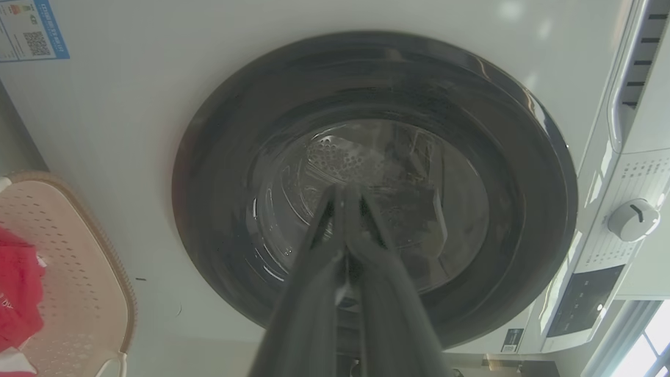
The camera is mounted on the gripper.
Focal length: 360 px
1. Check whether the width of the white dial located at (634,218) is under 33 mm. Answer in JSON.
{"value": false}
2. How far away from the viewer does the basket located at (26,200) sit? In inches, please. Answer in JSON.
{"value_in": 15.3}
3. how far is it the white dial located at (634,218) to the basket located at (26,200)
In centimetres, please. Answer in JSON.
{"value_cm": 71.9}
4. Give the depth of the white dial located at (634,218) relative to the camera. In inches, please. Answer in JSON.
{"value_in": 17.2}
